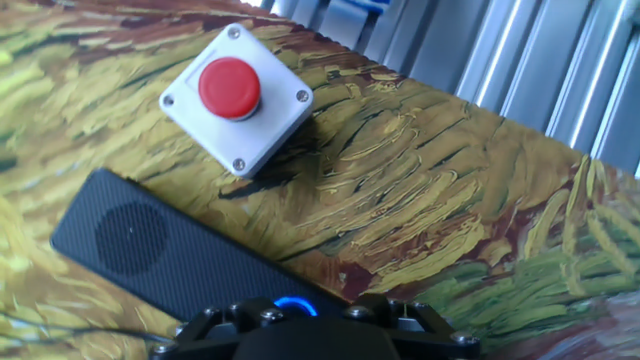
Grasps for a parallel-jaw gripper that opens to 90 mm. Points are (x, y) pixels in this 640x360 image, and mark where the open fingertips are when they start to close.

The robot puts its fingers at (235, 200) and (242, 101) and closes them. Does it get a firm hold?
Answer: No

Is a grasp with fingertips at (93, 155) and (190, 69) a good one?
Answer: No

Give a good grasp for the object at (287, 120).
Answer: [[187, 147], [285, 61]]

